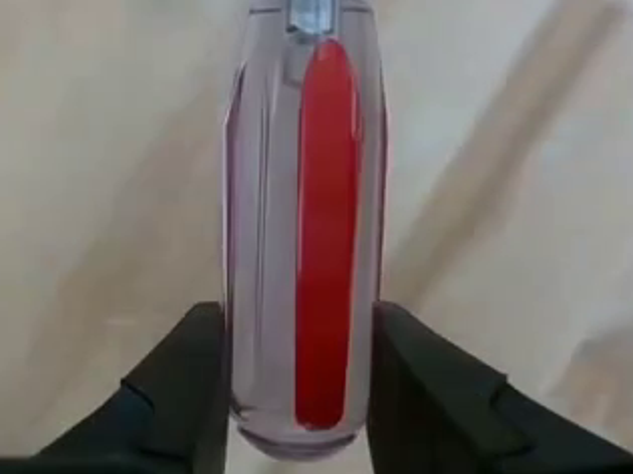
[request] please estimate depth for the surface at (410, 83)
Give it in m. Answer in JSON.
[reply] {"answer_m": 0.139}
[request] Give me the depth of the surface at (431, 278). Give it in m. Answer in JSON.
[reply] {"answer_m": 0.143}
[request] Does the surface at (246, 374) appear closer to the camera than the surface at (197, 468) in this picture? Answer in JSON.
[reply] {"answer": false}
